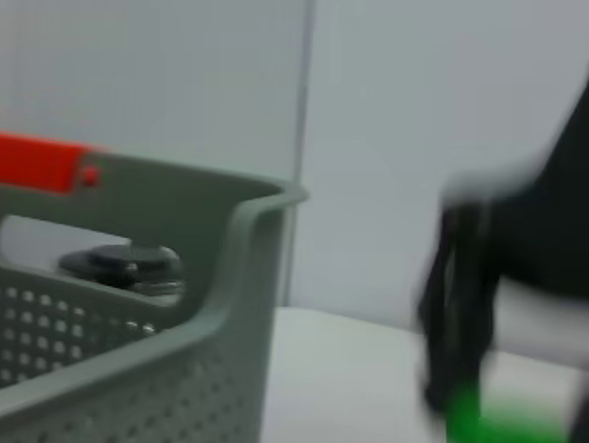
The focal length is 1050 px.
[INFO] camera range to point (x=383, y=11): 0.902 m
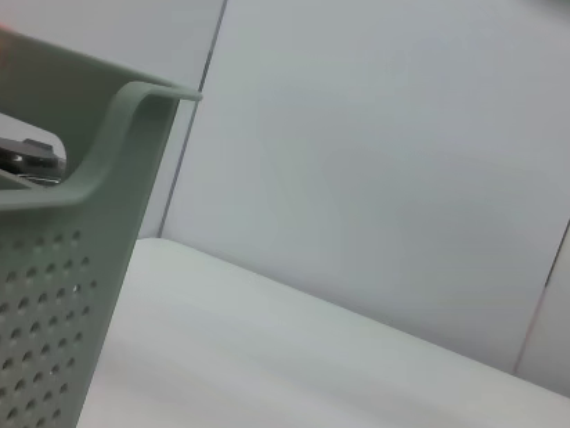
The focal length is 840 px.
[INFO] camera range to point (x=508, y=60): 0.786 m
